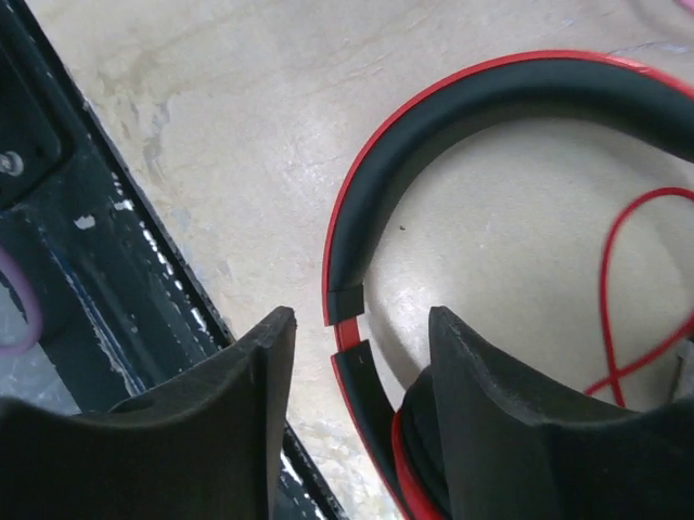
> how far sideways is the red headphones from the tool tip
Roughly is fine.
right: 8 centimeters
> Would a 10 centimeters advance of the TCP along its approach vector fall short of the red headphones?
no
